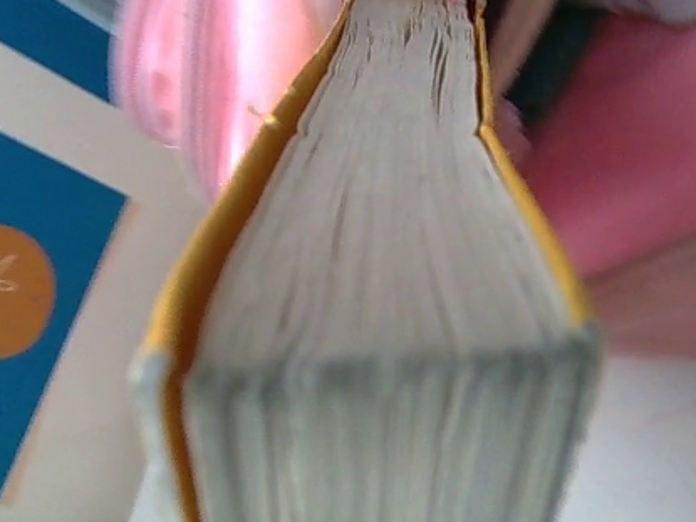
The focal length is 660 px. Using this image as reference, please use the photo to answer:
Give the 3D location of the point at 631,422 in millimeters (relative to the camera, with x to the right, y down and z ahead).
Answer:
(134, 76, 304)

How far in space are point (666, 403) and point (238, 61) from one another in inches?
9.35

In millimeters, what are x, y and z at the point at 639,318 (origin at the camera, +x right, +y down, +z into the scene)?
(111, 22, 247)

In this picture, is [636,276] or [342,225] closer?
[342,225]

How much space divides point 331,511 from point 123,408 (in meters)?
0.86

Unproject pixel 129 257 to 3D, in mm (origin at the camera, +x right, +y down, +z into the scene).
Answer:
(-289, -4, 881)

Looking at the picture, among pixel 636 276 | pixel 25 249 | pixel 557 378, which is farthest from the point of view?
pixel 25 249

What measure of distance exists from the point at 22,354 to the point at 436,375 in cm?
84.2

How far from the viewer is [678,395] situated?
0.955 ft

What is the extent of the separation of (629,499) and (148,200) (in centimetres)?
76.5

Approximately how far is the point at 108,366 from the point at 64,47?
425mm

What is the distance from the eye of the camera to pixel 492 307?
0.159ft

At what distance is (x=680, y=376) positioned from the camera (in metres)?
0.29

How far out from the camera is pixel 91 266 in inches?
33.46

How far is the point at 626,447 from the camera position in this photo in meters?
0.30

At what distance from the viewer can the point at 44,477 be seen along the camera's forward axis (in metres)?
0.77

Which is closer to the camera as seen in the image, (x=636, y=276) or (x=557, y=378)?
(x=557, y=378)

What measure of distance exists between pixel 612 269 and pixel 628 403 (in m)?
0.10

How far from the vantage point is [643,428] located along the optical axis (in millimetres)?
298

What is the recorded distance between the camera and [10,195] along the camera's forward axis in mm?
812

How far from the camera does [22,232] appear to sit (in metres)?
0.81

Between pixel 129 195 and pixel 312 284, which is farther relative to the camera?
pixel 129 195

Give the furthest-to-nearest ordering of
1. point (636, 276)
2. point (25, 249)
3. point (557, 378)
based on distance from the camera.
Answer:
point (25, 249), point (636, 276), point (557, 378)
